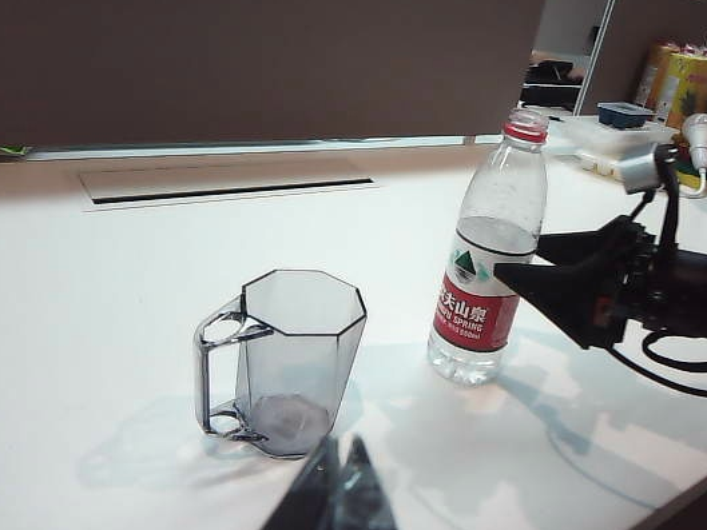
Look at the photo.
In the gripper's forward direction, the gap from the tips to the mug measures 26 cm.
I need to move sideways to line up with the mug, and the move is 6 cm to the left.
